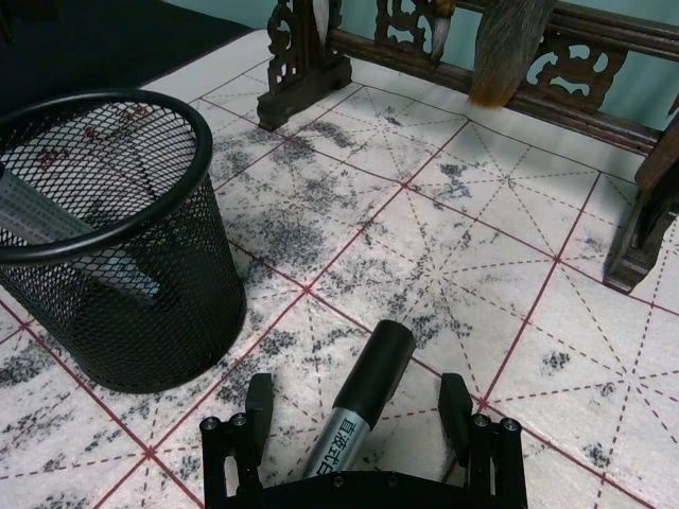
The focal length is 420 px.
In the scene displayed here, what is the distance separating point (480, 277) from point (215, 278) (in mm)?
137

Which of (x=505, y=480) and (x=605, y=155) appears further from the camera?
(x=605, y=155)

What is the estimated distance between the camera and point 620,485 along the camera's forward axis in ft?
0.52

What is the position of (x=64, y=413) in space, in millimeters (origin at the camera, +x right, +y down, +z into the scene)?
(-116, 68, 176)

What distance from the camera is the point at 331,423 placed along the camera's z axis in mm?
163

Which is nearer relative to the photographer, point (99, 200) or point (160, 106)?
point (160, 106)

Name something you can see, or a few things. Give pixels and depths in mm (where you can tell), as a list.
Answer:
- black wire-mesh cup [111, 243]
- black cap [373, 361]: 177 mm
- barrel [342, 440]: 156 mm

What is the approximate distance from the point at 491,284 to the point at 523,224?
5.4 cm

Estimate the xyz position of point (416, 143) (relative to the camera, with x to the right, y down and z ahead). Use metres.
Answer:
(0.058, -0.081, 0.303)

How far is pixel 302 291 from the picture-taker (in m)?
0.22

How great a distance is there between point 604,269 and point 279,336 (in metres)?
0.18

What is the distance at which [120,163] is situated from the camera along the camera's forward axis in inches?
7.56

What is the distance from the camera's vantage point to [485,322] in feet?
0.68

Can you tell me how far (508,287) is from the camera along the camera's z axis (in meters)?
0.22

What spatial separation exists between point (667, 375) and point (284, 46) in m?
0.29

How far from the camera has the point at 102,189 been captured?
0.646 ft

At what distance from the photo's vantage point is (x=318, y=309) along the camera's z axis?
212 mm

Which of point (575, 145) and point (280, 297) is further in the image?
point (575, 145)
